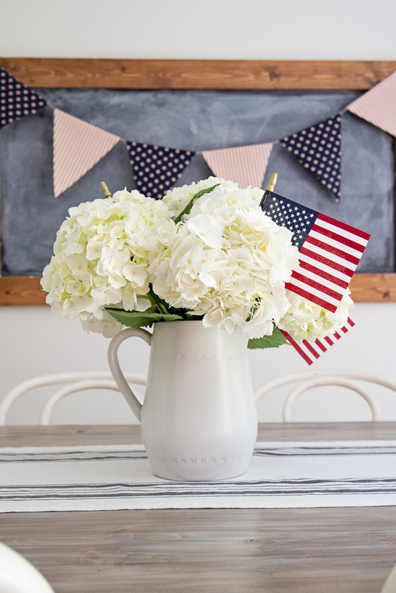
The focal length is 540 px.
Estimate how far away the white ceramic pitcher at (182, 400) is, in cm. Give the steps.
Endpoints: (182, 321), (182, 481)
Real size ~ 20.3 cm
Size in the image = 481 - 321 = 160 px
Distance from the camera = focal length * real size / size in the image = 540 * 20.3 / 160 = 68.5 cm
